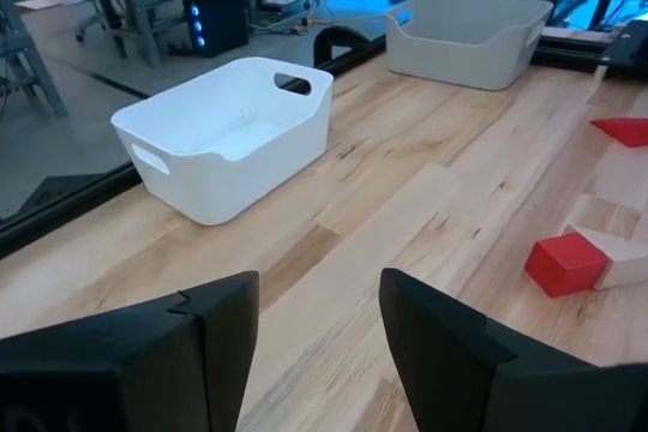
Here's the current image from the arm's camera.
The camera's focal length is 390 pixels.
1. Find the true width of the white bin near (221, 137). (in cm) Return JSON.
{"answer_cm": 20.7}
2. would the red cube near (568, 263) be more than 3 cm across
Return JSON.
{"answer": true}
